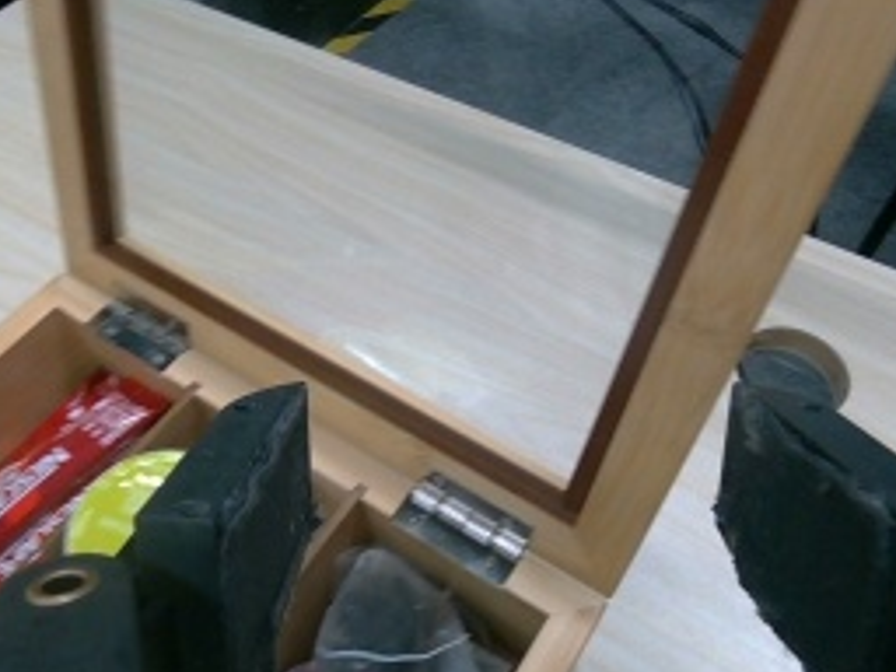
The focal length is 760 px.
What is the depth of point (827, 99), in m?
0.13
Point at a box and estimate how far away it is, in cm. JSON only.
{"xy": [841, 12], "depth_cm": 12.4}
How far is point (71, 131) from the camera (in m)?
0.24
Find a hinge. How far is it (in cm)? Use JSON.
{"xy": [442, 516], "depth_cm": 22.9}
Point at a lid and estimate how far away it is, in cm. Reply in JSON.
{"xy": [225, 134], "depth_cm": 23.9}
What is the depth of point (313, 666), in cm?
21.4
